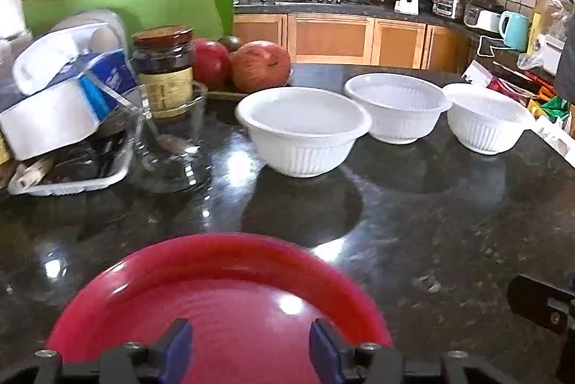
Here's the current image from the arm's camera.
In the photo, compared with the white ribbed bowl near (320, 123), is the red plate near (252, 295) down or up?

down

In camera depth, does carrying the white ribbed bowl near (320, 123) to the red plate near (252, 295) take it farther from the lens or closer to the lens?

closer

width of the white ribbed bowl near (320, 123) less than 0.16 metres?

Yes

